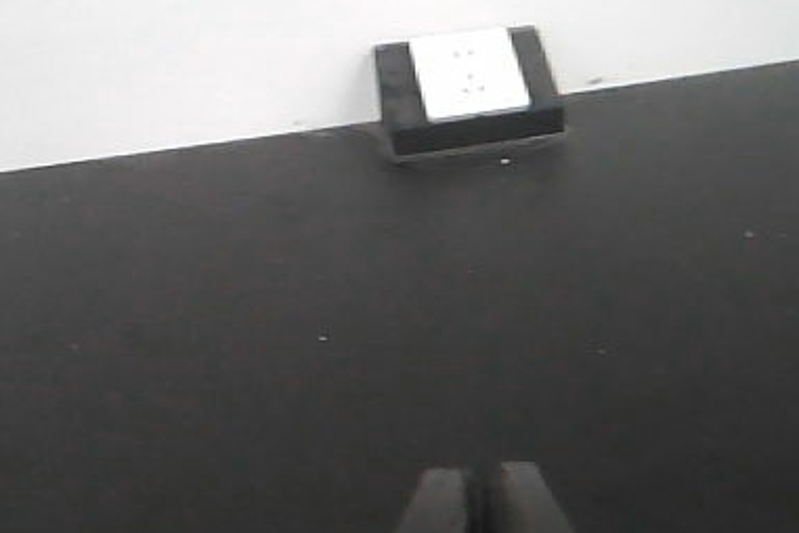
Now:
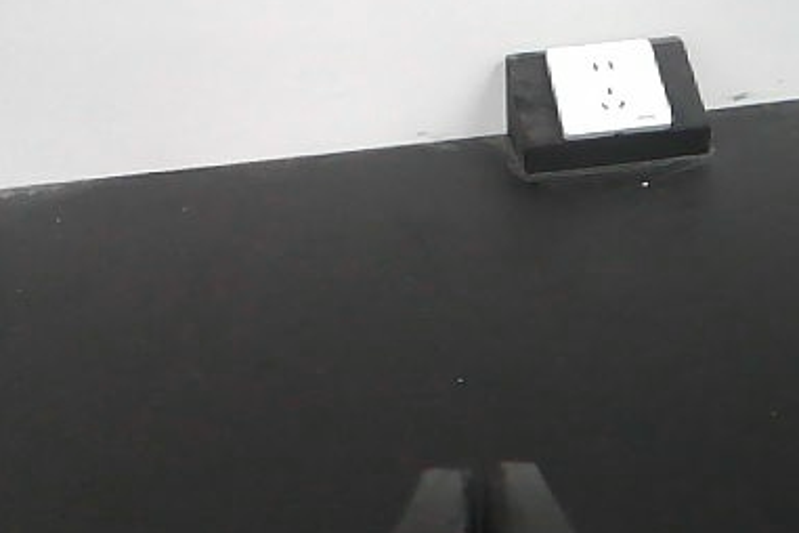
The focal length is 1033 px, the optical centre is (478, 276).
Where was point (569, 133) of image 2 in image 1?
[433, 117]
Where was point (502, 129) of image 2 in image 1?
[373, 116]
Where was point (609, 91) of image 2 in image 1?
[469, 77]
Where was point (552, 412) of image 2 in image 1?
[405, 362]
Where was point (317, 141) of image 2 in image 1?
[197, 133]
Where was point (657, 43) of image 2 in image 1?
[513, 31]
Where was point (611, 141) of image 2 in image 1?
[473, 123]
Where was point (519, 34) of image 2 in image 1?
[383, 27]
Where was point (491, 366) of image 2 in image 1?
[352, 326]
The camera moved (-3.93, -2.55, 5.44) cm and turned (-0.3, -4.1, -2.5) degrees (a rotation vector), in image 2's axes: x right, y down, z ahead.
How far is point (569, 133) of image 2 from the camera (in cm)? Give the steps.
Same point in image 1: (433, 117)
Lens distortion: small
Without the rotation = (433, 117) rotated by (0.3, 4.1, 2.5) degrees = (514, 111)
Shift in x = 514 - 569 = -55 px
Pixels from centre = 514 - 478 = 36 px
Depth = (focal length * move right - pixels from centre * move ahead) / shift = (1033 * (-3.93) - 36 * 5.44) / (-55) = (-4059.69 - 195.84) / (-55) = -4255.53 / (-55) = 77.4 cm
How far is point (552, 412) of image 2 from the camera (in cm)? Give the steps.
Same point in image 1: (405, 362)
Lens distortion: small
Without the rotation = (405, 362) rotated by (0.3, 4.1, 2.5) degrees = (475, 355)
Shift in x = 475 - 552 = -77 px
Pixels from centre = 475 - 478 = -3 px
Depth = (focal length * move right - pixels from centre * move ahead) / shift = (1033 * (-3.93) - (-3) * 5.44) / (-77) = (-4059.69 - (-16.32)) / (-77) = -4043.37 / (-77) = 52.5 cm
